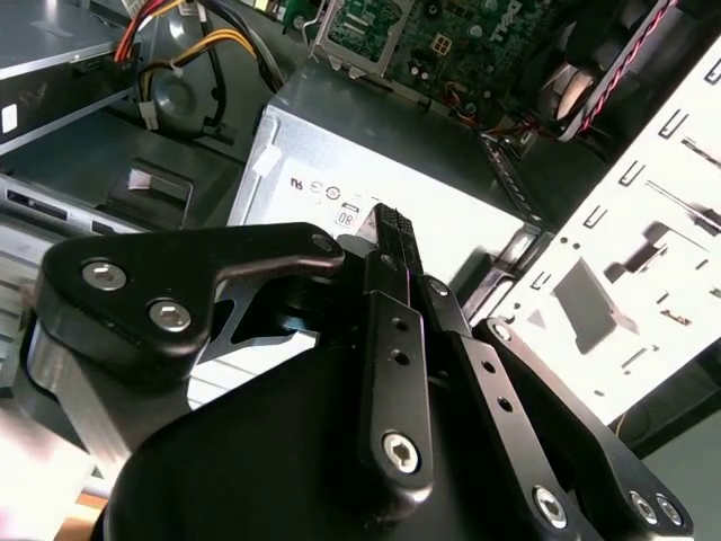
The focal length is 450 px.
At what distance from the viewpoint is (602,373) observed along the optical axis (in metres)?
0.485

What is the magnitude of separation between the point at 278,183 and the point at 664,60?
0.163 meters

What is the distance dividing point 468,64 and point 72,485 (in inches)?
18.30

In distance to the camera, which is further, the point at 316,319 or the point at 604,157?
the point at 604,157

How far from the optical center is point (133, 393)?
0.069 meters

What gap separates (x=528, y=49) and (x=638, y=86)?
0.456 ft

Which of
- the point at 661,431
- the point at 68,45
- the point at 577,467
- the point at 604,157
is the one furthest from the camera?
the point at 661,431

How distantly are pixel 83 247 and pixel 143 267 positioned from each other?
1.0 cm

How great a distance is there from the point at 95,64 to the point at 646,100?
286 mm

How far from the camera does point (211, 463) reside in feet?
0.191

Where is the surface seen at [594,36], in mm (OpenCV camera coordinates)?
(105, -103, 197)

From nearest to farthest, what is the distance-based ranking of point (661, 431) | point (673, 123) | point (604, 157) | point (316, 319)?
1. point (316, 319)
2. point (673, 123)
3. point (604, 157)
4. point (661, 431)

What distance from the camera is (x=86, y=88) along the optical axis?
0.848 ft

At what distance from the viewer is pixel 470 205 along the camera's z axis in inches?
8.17

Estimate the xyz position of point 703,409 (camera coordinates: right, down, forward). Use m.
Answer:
(1.318, 0.543, 1.688)

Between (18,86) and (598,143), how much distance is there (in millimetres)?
262

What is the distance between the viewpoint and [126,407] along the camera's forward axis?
67 mm

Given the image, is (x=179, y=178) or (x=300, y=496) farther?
(x=179, y=178)

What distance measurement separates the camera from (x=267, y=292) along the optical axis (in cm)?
10.8

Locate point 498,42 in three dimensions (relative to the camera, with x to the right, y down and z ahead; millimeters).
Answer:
(92, -150, 293)

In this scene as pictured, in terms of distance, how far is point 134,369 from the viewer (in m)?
0.069

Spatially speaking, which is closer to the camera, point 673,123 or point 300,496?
point 300,496

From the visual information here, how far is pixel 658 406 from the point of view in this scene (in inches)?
67.22
